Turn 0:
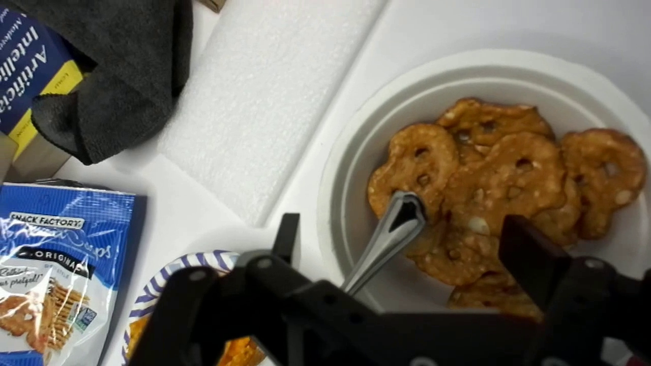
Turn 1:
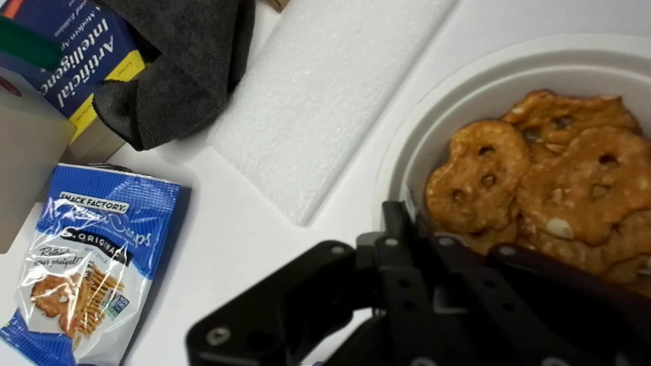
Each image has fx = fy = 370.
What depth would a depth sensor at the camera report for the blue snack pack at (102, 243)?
I'd estimate 32.4 cm.
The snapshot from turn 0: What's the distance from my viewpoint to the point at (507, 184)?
I'd estimate 18.7 cm.
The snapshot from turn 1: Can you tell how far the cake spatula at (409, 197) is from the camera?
Estimated at 17.3 cm.
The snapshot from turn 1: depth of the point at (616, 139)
It's roughly 16.4 cm from the lens.
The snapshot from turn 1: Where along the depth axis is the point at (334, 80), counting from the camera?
About 26.8 cm from the camera.
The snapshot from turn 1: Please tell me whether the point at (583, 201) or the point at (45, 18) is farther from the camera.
The point at (45, 18) is deeper.
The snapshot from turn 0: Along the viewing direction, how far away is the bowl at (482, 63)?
I'd say 17.4 cm.
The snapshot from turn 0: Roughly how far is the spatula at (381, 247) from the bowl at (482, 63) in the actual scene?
approx 9.8 cm
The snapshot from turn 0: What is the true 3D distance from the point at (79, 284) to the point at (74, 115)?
About 14.1 cm apart.
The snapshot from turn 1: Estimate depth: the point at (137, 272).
The depth is 30.2 cm.
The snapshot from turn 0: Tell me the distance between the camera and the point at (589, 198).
Around 17.8 cm.
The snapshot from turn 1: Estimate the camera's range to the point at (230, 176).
Roughly 29.9 cm.
